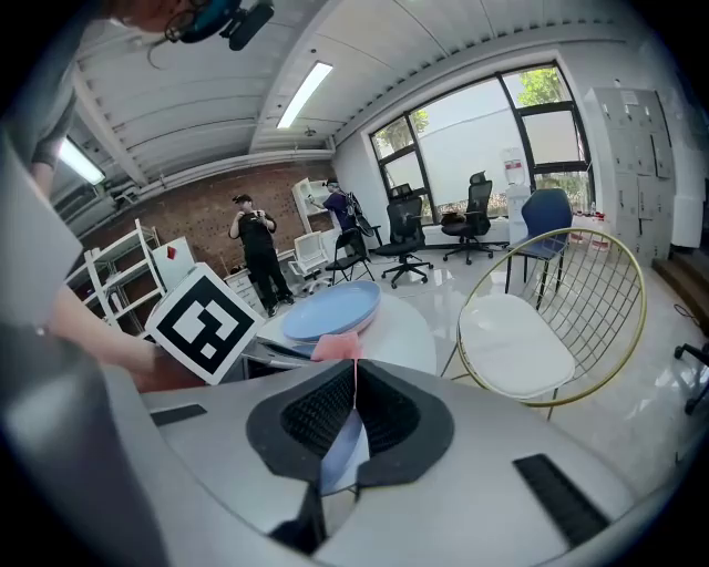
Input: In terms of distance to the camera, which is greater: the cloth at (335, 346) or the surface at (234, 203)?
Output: The surface at (234, 203)
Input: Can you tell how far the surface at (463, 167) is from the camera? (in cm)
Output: 203.9 cm
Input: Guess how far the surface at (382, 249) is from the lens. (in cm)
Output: 193.2 cm
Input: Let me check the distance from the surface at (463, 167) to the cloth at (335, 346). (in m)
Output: 3.027 m
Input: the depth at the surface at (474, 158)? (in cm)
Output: 186.0 cm
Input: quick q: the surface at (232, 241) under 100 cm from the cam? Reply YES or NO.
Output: NO
